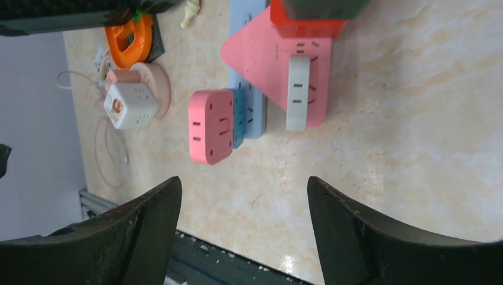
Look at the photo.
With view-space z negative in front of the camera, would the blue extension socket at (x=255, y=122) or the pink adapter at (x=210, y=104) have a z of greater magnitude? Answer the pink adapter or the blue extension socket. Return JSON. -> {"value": "the blue extension socket"}
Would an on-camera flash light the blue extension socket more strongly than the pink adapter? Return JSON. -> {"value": "no"}
